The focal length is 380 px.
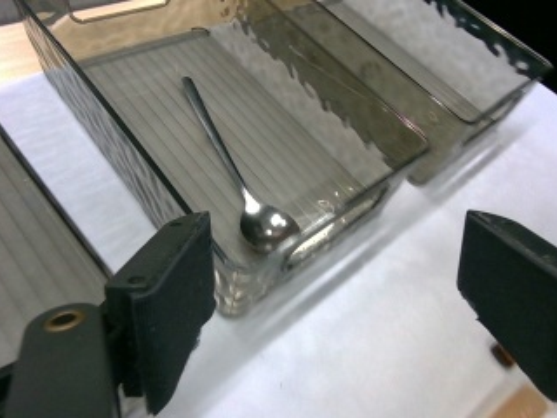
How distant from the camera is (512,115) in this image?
396 mm

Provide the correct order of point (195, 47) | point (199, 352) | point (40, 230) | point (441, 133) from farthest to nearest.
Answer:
1. point (195, 47)
2. point (441, 133)
3. point (40, 230)
4. point (199, 352)

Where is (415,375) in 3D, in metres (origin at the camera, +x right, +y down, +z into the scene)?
(0.085, 0.103, 0.228)

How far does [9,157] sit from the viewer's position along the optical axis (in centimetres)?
26.1

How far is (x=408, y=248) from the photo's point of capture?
0.278 meters

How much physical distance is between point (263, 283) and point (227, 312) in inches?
1.33

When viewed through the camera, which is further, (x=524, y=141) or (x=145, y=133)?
(x=524, y=141)

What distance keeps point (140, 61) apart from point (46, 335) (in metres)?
0.325

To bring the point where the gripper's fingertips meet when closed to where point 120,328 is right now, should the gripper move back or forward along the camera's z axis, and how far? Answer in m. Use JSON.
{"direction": "back", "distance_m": 0.046}

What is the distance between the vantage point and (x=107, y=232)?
0.815ft

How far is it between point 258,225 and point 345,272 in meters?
0.069

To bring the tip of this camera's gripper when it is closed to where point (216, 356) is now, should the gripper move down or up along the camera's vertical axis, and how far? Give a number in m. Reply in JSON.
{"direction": "down", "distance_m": 0.076}

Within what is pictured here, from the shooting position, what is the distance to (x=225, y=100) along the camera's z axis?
0.330 metres

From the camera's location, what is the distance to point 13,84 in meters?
0.303

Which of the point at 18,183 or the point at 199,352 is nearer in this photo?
the point at 199,352

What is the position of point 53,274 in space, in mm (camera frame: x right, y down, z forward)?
(-129, 38, 226)

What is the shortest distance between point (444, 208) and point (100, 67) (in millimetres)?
311

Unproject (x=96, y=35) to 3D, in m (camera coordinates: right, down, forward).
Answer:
(-0.150, -0.143, 0.323)

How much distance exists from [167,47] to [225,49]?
0.172 ft

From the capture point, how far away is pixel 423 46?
1.323ft

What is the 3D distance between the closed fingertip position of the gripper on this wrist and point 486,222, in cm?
4.1

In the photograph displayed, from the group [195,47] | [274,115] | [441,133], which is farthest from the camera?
[195,47]

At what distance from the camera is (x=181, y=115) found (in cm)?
31.1

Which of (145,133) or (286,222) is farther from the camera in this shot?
(145,133)

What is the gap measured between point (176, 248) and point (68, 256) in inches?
7.34

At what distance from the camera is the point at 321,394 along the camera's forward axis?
21.4cm

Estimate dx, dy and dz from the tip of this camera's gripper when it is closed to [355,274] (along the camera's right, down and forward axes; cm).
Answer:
(3.6, 3.8, 14.8)
